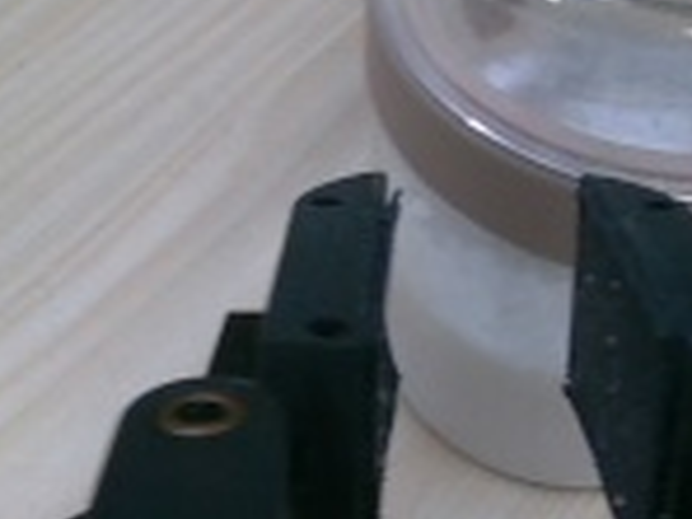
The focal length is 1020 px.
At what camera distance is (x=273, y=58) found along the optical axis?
0.26 m

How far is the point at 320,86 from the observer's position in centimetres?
25.2

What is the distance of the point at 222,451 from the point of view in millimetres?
72

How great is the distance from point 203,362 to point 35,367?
3.4 cm

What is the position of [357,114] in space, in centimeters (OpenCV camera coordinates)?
(0.3, -3.5, 24.6)

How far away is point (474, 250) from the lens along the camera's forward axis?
5.30 inches

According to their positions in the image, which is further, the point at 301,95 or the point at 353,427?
the point at 301,95

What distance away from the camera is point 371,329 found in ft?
0.27

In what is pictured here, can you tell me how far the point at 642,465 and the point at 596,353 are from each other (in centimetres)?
1.5

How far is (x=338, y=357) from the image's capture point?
8.0 cm

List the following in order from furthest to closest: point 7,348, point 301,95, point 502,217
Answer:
point 301,95, point 7,348, point 502,217

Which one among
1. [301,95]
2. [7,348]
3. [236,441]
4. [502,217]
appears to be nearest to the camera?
[236,441]

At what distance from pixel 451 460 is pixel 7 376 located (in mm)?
92

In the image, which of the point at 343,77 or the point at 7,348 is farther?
the point at 343,77

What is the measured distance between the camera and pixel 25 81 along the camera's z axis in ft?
0.84

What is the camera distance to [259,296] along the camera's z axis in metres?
0.22

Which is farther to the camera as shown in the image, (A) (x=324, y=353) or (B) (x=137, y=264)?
(B) (x=137, y=264)

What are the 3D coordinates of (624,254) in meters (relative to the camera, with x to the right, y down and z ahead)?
(0.025, 0.000, 0.089)

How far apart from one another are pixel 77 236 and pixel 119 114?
0.04 metres

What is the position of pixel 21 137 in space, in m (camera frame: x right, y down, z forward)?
(-0.077, -0.029, 0.246)

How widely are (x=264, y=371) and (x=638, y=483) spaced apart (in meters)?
0.03

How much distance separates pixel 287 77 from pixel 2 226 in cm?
7.6

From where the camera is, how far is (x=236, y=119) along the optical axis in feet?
0.81
